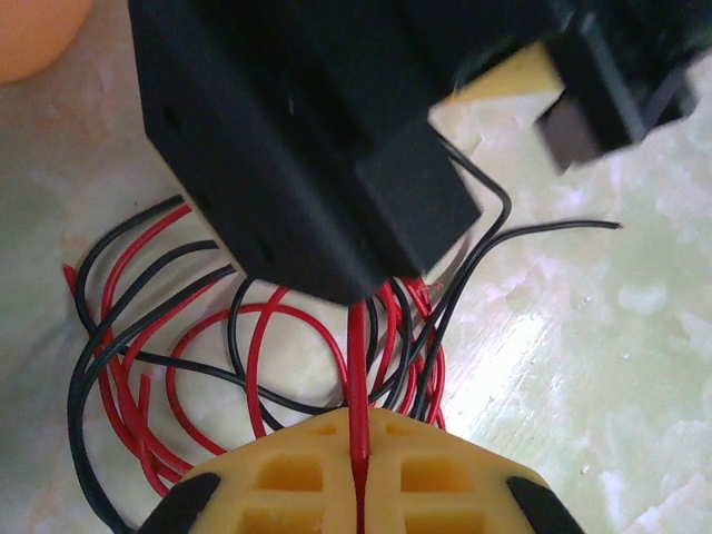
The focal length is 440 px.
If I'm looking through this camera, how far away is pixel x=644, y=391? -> That's 199 mm.
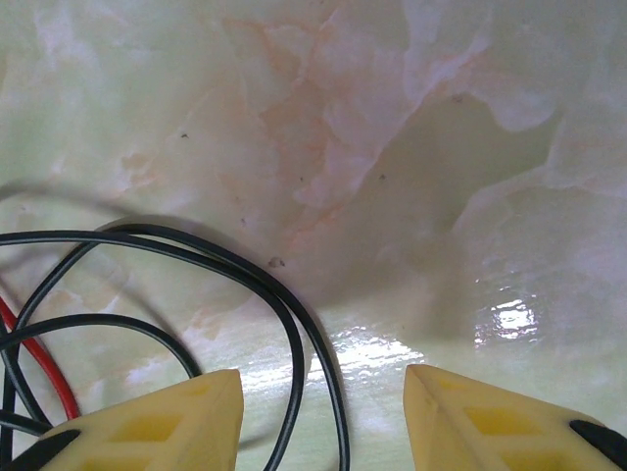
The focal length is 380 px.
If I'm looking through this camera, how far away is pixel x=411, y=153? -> That's 94 mm.
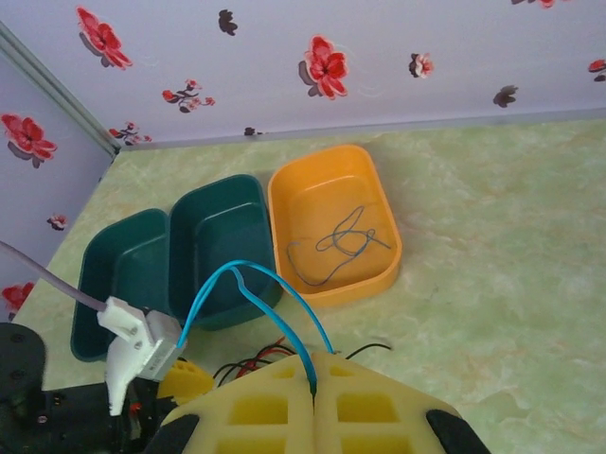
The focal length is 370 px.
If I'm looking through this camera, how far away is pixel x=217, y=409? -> That's 66 mm.
